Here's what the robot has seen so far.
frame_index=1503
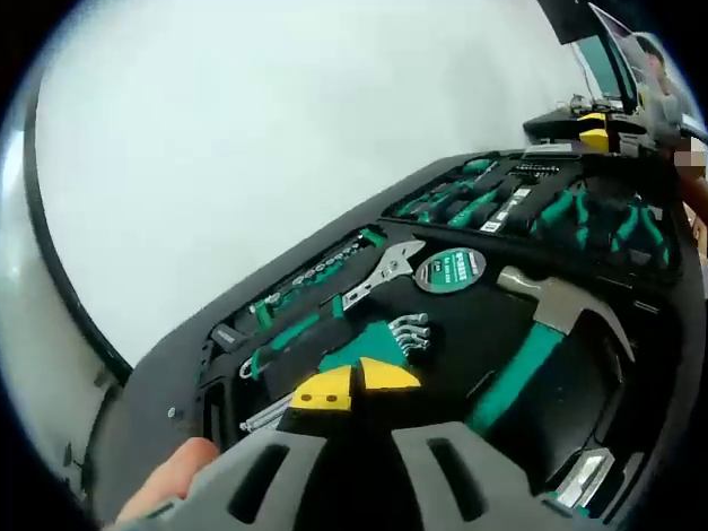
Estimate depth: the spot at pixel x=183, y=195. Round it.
Looks like 0.42 meters.
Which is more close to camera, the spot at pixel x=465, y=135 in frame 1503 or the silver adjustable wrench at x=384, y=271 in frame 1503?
That would be the silver adjustable wrench at x=384, y=271 in frame 1503.
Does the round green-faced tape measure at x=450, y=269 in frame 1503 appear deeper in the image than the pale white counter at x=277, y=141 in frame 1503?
Nope.
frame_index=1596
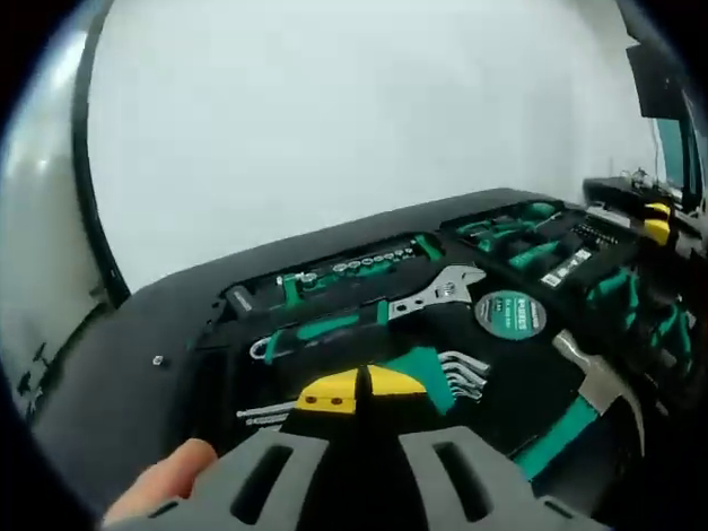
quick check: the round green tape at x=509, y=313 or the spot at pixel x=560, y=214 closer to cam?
Closer: the round green tape at x=509, y=313
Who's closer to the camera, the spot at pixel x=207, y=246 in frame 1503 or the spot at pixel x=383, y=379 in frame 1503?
The spot at pixel x=383, y=379 in frame 1503 is nearer the lens.
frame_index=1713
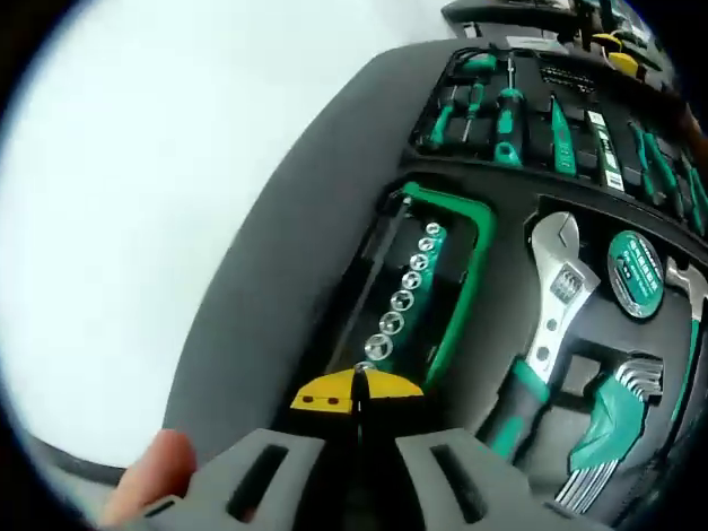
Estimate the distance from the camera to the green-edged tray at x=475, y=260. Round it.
Estimated at 0.13 meters.
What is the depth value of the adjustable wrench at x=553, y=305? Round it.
Estimated at 0.09 meters.
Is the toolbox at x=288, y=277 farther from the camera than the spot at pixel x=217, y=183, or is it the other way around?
the spot at pixel x=217, y=183
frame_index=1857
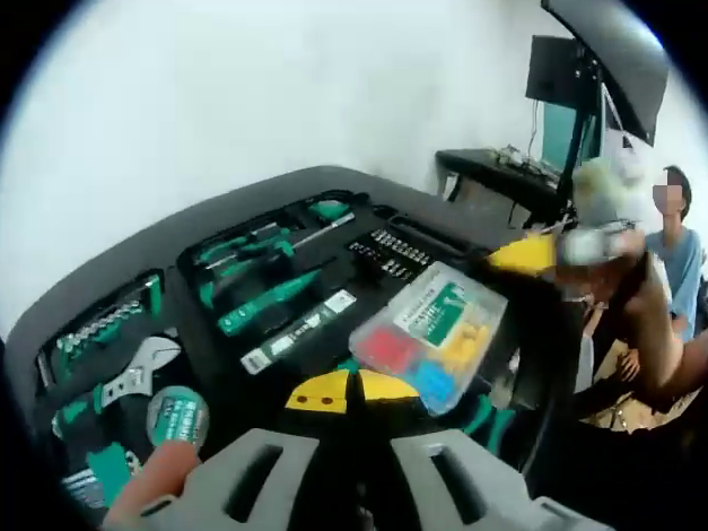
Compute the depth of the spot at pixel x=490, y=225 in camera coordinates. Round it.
The depth is 0.39 meters.
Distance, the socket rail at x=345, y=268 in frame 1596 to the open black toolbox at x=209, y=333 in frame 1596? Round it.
My estimate is 0.16 meters.
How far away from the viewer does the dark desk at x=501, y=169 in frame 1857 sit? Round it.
About 0.90 meters from the camera.
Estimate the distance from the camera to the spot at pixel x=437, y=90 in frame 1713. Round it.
I'd estimate 0.21 meters.
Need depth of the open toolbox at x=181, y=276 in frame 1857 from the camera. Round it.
I'd say 0.21 meters.
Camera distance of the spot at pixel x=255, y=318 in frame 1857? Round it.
0.18 meters.
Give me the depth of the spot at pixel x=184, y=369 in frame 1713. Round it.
Roughly 0.29 meters.
